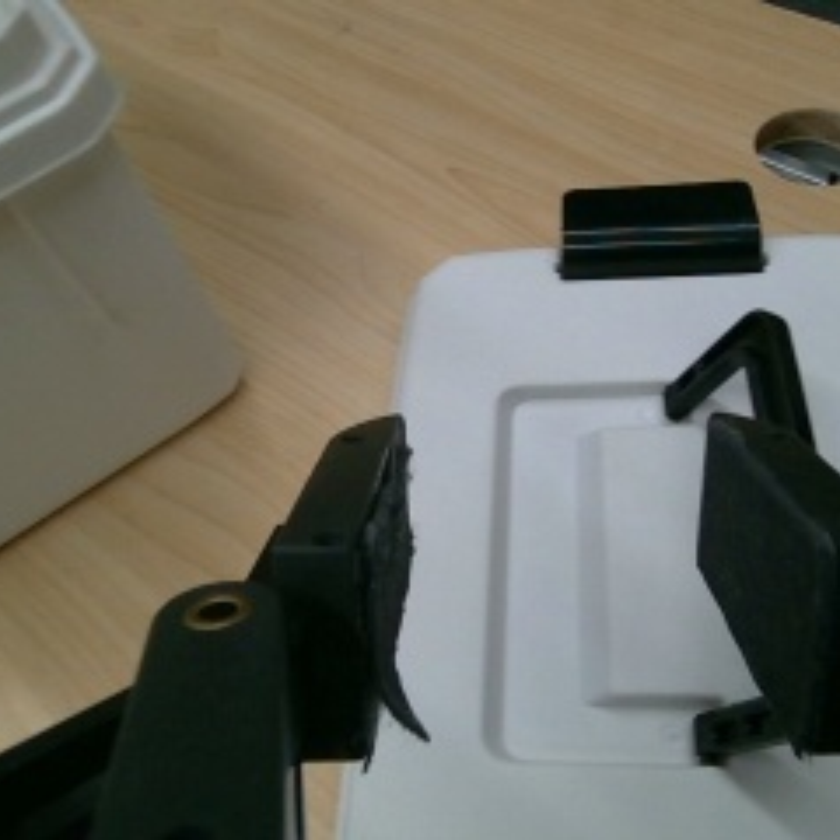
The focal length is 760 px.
Q: which of the black clip @ column 659, row 225 and the black handle @ column 764, row 355 does the camera see from farther away
A: the black clip
Q: How distant is the black clip @ column 659, row 225 from the black handle @ column 764, row 355?
A: 82 millimeters
Q: Tell me how long the black clip @ column 659, row 225 is, end to end.
A: 64 millimeters
